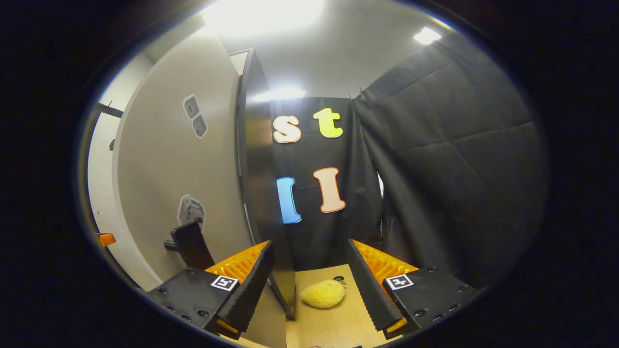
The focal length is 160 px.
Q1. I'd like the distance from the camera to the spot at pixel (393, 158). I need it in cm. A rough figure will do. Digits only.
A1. 76

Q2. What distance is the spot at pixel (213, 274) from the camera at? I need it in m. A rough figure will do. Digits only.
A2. 0.06

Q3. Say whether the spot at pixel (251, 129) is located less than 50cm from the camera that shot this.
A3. yes

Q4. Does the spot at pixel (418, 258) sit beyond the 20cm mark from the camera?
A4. yes

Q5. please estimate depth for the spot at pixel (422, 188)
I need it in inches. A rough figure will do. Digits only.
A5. 23

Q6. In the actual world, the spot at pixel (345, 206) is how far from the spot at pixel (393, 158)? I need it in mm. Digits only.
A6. 441

